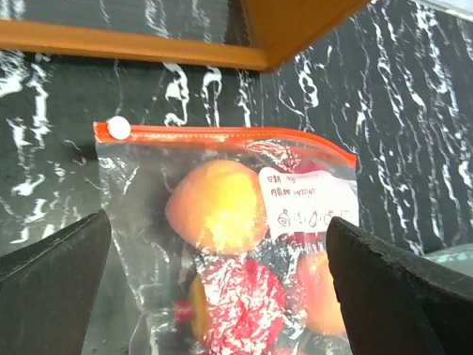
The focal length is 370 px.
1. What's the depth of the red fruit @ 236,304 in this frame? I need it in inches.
10.1 in
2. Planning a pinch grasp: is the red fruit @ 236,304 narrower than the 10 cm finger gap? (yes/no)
Yes
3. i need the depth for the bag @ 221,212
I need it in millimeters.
258 mm
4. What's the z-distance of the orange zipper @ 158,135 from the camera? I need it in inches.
10.5 in
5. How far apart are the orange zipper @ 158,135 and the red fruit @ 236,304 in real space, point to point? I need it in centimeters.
13.2 cm
